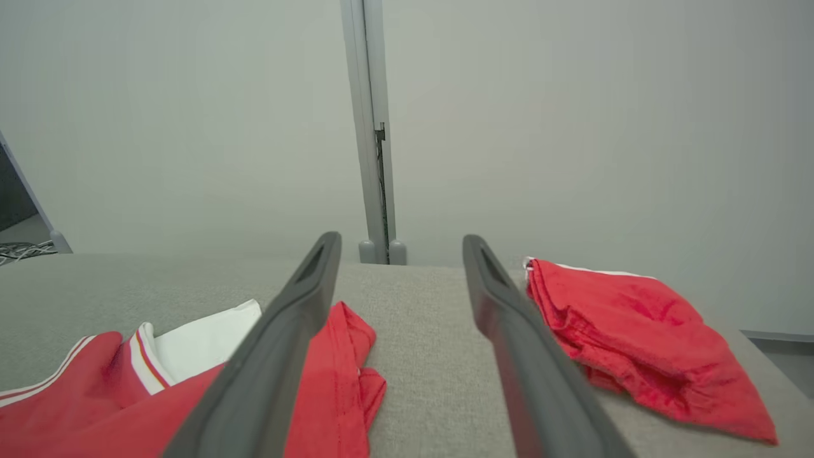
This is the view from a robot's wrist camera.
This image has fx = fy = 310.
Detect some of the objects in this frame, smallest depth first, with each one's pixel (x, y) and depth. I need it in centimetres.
red folded cloth: [338, 400]; 19.5 cm
red and white garment: [109, 395]; 21.6 cm
red folded cloth: [633, 334]; 22.6 cm

